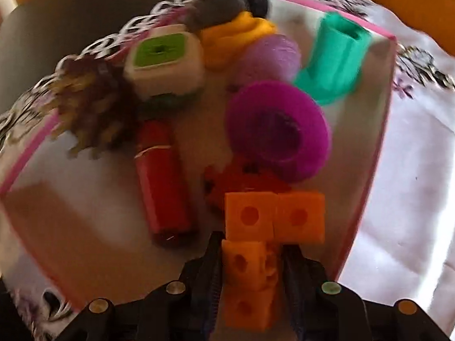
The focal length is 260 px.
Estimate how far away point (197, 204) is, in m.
0.138
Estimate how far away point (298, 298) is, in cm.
7.6
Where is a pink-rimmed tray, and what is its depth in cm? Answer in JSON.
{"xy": [76, 215], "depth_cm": 13.0}
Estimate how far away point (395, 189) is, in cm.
15.3
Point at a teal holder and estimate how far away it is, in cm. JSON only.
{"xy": [328, 78], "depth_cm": 16.5}
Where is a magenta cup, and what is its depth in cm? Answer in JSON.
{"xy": [275, 125], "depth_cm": 12.7}
